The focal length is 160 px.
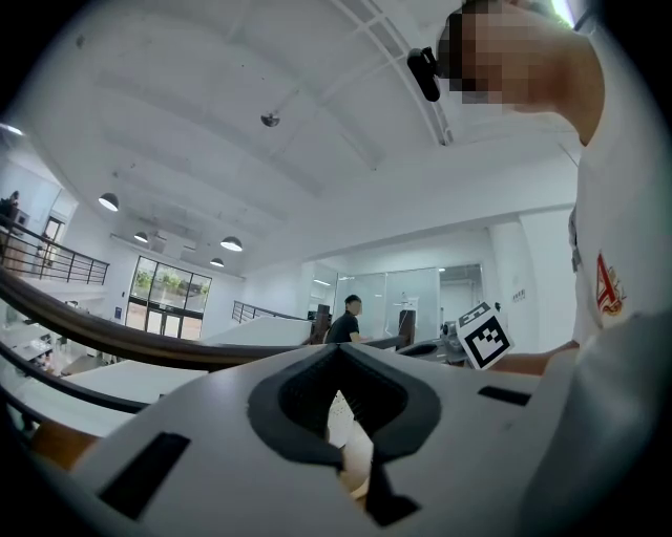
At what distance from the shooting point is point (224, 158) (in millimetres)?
2400

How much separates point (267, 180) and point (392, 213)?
8.953ft

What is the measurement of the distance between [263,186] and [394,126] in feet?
9.43

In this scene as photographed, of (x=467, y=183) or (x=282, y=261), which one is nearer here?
(x=467, y=183)

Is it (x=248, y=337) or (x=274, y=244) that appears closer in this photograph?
(x=248, y=337)

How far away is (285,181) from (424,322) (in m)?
4.21

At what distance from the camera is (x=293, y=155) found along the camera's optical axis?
2.46 meters

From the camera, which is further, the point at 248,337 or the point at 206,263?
the point at 206,263

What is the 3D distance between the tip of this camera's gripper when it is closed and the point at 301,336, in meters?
2.49

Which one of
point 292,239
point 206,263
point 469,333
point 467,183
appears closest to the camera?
point 469,333

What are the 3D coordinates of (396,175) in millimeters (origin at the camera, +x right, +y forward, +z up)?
(923, 2129, 1402)

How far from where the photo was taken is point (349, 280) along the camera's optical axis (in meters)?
4.71

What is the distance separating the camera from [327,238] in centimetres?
283.2

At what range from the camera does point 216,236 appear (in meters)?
5.02

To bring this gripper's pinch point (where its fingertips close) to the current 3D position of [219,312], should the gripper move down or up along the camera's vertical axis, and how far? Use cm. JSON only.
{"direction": "down", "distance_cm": 170.7}

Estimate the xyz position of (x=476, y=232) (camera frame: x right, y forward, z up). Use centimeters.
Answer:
(296.5, 266.5, 74.7)

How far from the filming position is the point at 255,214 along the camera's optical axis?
13.246 feet

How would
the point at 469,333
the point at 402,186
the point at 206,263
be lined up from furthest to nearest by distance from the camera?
the point at 206,263
the point at 402,186
the point at 469,333

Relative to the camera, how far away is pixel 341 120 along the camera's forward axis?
178.3cm

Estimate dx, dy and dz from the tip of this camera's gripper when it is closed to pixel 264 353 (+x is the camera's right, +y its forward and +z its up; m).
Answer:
(-0.253, 0.369, -0.244)

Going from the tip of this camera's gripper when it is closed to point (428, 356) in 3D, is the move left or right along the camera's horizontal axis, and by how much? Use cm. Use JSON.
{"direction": "right", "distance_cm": 13.8}

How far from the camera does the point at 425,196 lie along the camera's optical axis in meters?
1.73

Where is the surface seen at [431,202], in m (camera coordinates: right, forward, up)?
(1.147, 1.665, 0.781)

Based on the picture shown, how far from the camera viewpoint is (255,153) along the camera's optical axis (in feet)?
7.75

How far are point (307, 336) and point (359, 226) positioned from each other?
6.304 feet

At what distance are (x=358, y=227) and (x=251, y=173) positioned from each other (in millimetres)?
2554

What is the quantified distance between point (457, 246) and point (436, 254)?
48.5 cm
